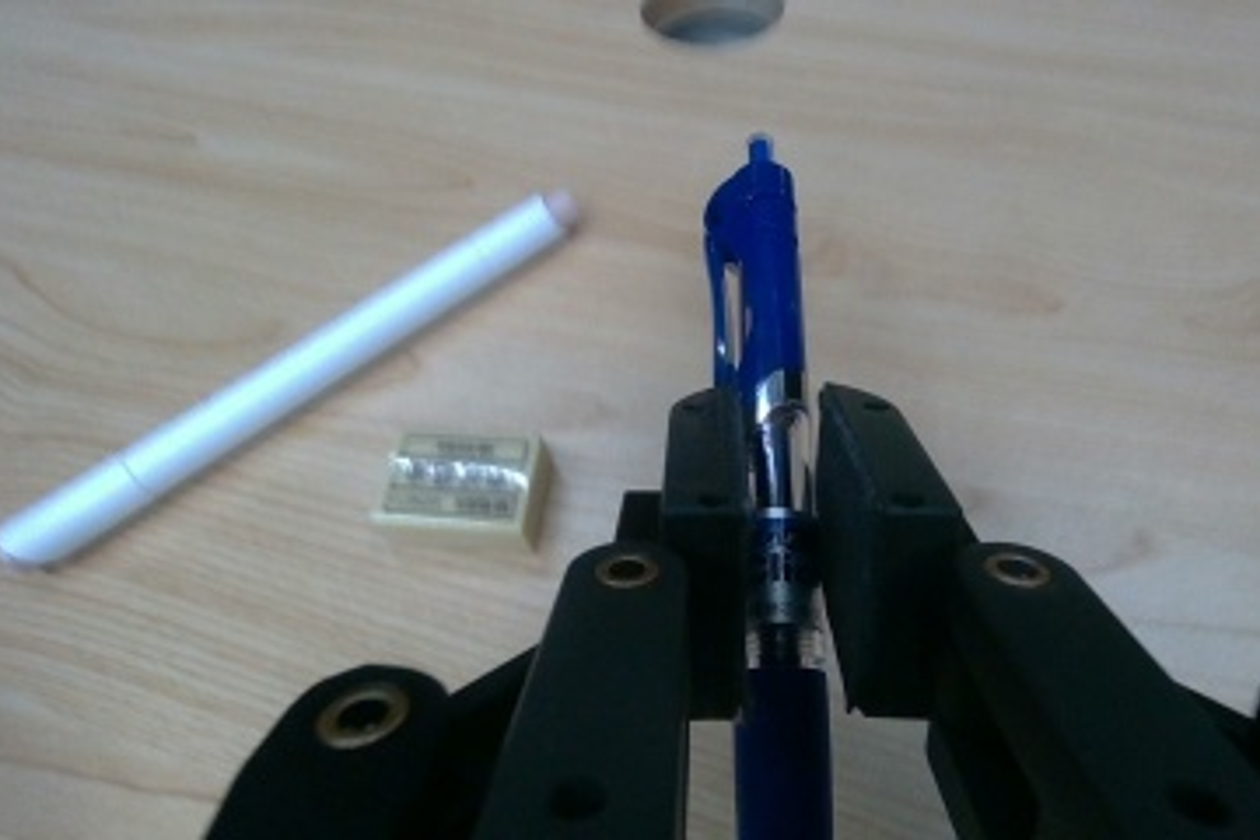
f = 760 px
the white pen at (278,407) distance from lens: 6.9 inches.
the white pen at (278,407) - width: 0.5 inches.
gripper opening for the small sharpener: 0.9 inches.
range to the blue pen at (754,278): 4.6 inches.
